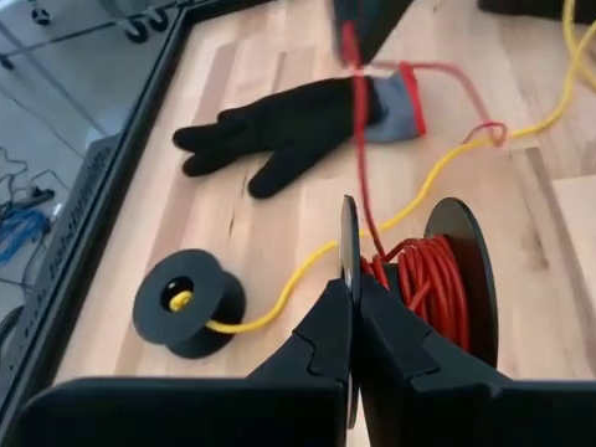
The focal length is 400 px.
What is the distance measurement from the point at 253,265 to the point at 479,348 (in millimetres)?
213

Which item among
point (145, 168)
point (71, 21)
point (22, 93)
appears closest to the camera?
point (145, 168)

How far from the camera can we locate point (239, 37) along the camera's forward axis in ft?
1.637

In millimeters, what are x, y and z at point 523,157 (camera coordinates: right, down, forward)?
(159, -47, 275)

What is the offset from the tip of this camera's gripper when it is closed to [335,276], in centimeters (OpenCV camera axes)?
(1.1, 1.6, 16.4)

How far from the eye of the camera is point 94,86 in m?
2.254

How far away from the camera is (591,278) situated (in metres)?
0.218

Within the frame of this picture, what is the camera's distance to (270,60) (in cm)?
45.0

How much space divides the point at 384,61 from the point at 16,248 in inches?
69.88

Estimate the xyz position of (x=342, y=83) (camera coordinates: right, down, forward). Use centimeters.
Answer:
(3.9, -12.2, 35.0)

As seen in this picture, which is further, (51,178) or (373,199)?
(51,178)

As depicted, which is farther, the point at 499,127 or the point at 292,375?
the point at 499,127

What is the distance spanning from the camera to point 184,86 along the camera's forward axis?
0.479 m

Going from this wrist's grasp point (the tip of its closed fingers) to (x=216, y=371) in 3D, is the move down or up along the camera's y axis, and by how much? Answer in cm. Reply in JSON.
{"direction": "down", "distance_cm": 7.6}

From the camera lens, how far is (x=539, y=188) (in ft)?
0.849

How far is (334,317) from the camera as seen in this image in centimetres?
7.8

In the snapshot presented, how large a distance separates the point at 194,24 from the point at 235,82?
0.178 meters

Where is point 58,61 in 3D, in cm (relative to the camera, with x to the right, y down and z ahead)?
(-151.5, -103.0, 261.8)

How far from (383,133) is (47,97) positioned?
2.613 metres

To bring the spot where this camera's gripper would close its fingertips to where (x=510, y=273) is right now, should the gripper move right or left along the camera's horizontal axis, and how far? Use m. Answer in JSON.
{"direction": "right", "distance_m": 0.113}

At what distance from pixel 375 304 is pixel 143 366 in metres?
0.249

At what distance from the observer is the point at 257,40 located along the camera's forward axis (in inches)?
19.01

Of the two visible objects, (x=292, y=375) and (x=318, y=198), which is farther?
(x=318, y=198)

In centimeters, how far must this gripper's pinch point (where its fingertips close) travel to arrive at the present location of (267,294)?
18.1

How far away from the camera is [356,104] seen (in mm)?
324

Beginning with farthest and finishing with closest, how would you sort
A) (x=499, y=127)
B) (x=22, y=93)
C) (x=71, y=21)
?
(x=71, y=21) → (x=22, y=93) → (x=499, y=127)

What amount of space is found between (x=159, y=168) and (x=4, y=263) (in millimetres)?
1614
